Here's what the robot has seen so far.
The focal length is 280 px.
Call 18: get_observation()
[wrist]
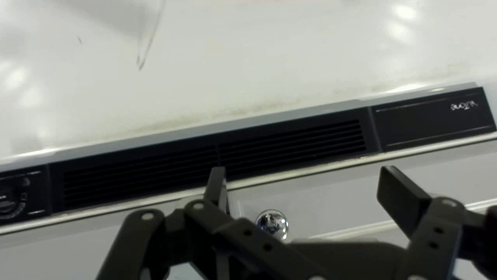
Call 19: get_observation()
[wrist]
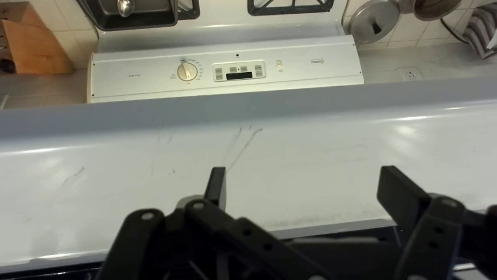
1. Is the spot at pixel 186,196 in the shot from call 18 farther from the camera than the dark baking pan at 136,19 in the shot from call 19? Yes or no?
No
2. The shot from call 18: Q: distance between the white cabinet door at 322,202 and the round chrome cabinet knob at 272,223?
2.1 inches
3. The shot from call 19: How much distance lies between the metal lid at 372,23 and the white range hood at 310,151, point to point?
33.0 inches
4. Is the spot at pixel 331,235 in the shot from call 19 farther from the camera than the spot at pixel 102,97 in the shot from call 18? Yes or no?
Yes
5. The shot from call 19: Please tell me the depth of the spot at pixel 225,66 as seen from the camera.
31.9 inches
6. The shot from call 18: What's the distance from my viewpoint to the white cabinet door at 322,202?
10.8 inches
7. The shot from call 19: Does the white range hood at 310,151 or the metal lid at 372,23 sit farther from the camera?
The metal lid
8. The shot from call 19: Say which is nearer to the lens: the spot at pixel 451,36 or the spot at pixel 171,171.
The spot at pixel 171,171
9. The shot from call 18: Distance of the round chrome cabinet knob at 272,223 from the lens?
10.6 inches
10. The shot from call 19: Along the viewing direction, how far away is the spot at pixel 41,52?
29.7 inches
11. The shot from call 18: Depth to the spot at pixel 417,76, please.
11.3 inches
